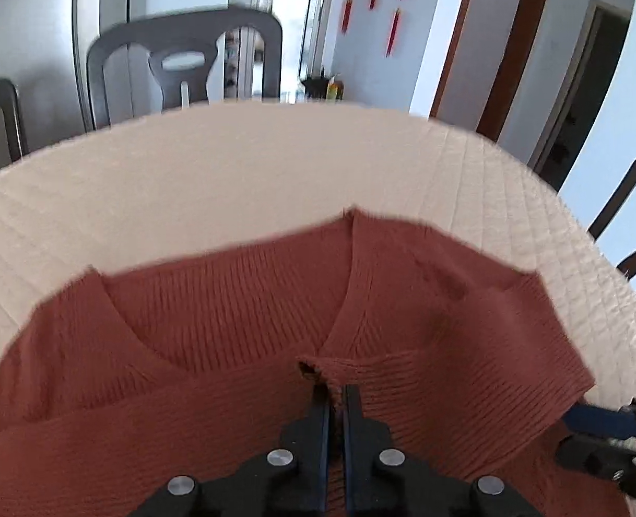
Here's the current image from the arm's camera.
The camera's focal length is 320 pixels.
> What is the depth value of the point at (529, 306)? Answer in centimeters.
17.3
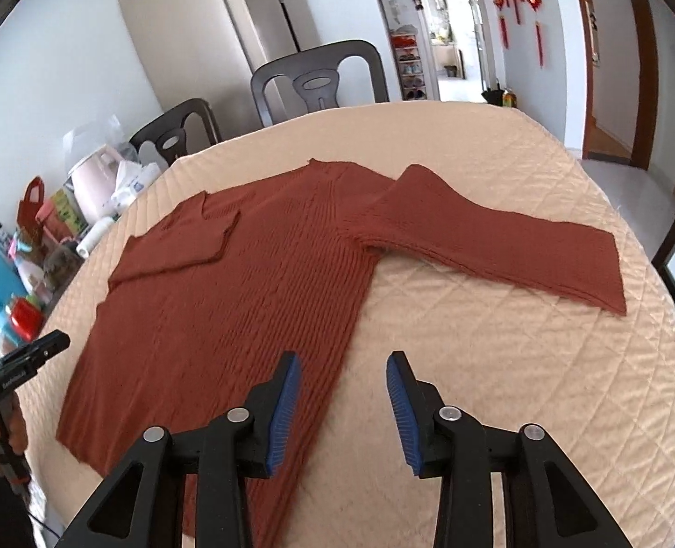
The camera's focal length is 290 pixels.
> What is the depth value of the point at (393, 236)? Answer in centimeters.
19.5
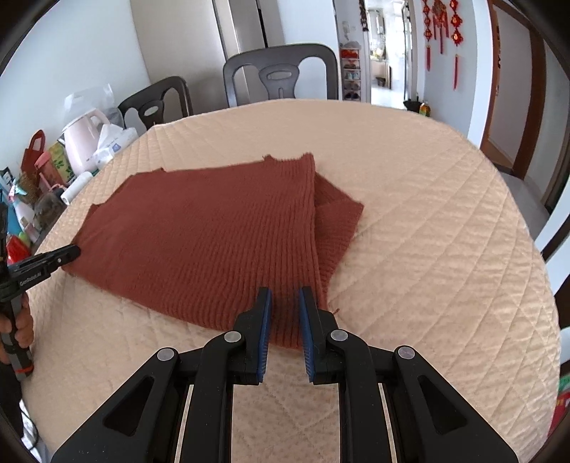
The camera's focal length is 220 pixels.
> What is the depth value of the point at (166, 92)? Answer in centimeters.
65.2
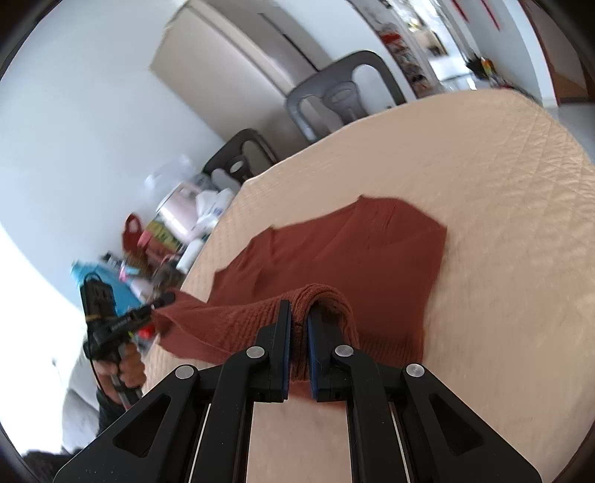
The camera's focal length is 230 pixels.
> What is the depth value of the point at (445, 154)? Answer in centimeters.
25.1
